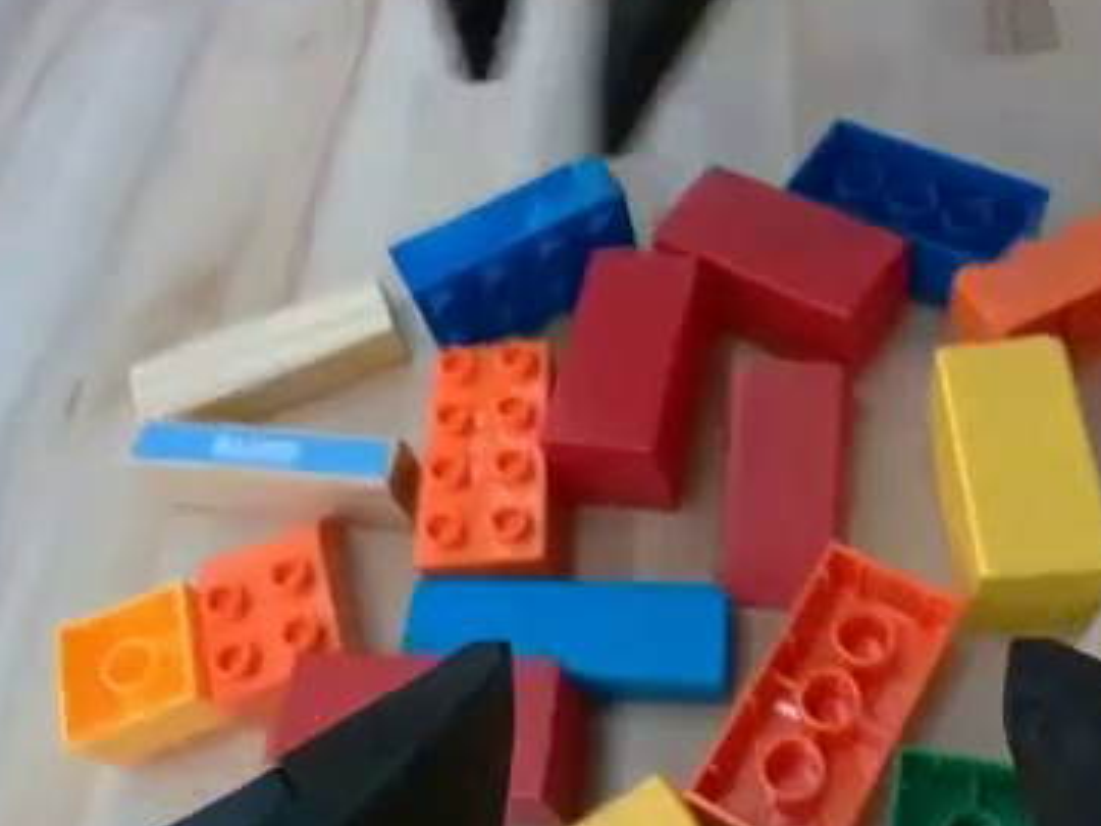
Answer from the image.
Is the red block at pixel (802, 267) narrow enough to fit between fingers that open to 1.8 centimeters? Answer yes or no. No
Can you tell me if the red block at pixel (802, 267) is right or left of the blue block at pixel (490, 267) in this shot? right
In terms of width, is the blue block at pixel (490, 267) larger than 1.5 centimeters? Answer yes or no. Yes
